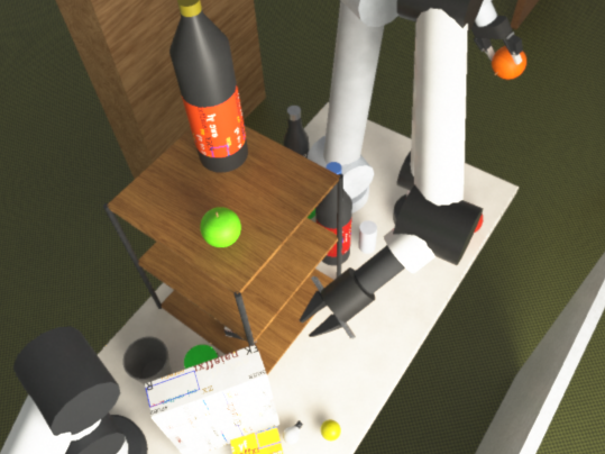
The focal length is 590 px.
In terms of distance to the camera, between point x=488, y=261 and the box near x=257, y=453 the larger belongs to point x=488, y=261.
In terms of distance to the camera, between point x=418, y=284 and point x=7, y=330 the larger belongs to point x=7, y=330.
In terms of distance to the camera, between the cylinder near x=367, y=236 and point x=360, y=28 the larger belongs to the cylinder near x=367, y=236.
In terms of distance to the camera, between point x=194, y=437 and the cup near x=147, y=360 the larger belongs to the cup near x=147, y=360.
